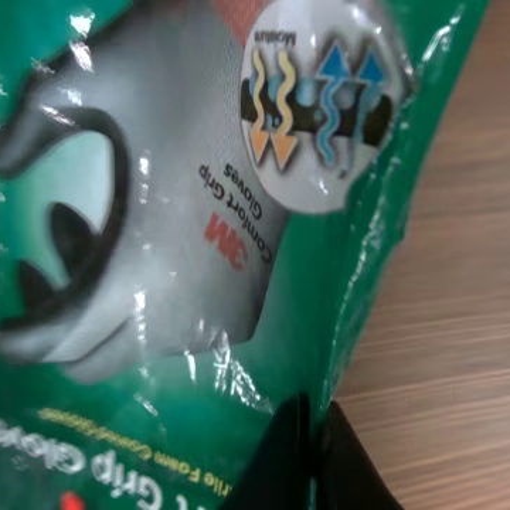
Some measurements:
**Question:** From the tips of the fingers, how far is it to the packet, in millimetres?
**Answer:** 94 millimeters.

